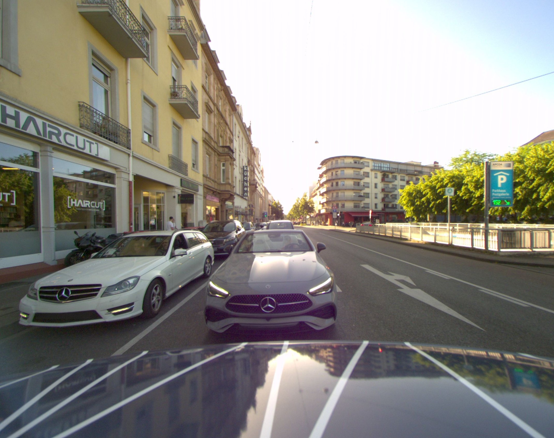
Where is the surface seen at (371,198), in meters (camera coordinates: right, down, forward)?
(25.82, -5.59, 63.05)

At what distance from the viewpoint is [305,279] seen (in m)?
3.24

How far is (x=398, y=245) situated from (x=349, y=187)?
46.0 m

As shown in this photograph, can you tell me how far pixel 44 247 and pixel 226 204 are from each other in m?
19.6

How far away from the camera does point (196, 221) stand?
60.0ft

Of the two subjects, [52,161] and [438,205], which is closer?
[52,161]

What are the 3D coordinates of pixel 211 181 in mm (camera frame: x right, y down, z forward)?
(-5871, -3372, 21371)

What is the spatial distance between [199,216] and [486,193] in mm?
17481

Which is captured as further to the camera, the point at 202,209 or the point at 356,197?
the point at 356,197

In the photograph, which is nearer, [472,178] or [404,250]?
[404,250]

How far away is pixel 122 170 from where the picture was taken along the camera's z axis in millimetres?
10038

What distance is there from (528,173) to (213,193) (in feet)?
85.9

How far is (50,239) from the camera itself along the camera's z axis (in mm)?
6972

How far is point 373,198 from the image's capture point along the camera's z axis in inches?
2493

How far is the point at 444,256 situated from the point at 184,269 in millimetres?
11496

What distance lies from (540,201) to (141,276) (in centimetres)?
2661

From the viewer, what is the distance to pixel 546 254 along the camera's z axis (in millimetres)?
8973

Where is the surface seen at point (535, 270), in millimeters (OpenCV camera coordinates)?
(8556, 1713, 7387)

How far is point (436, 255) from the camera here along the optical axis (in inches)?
428

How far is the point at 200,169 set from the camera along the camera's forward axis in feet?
62.2

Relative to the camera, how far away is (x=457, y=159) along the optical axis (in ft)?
138

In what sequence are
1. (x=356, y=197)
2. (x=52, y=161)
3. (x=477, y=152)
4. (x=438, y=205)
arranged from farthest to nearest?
(x=356, y=197) > (x=477, y=152) > (x=438, y=205) > (x=52, y=161)

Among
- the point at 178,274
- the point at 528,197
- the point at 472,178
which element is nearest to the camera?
the point at 178,274
